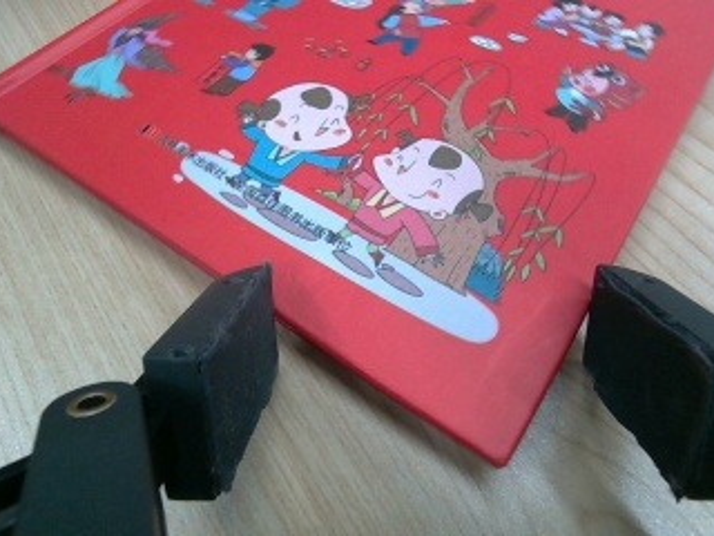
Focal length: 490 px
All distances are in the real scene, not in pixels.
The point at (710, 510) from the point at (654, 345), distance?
about 4.0 cm
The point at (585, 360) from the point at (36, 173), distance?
about 15.0 cm
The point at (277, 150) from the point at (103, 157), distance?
about 4.7 cm
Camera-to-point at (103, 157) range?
about 13.1 cm
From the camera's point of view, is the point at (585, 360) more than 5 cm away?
yes
